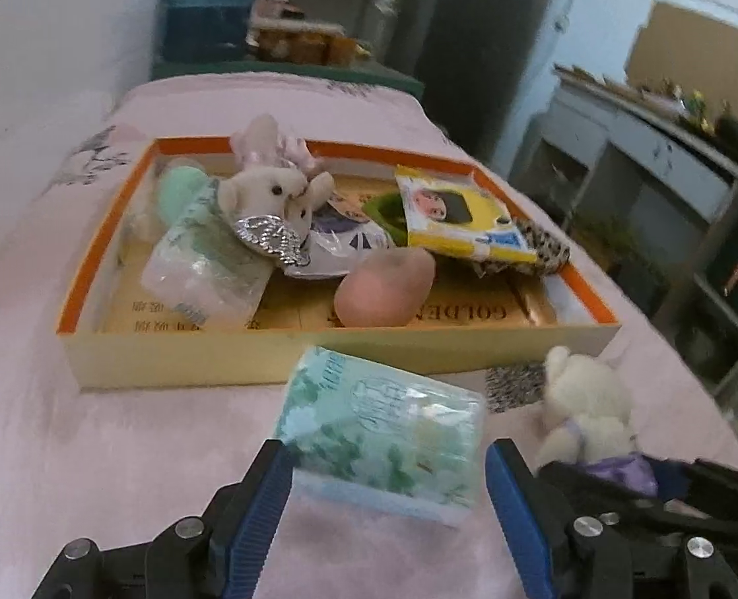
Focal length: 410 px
How far from the camera would you say pixel (120, 415) is? Approximately 139 mm.
How far from the camera would you say pixel (209, 221) is? Approximately 174 mm.
Depth reading at pixel (356, 394)? Approximately 139 mm.
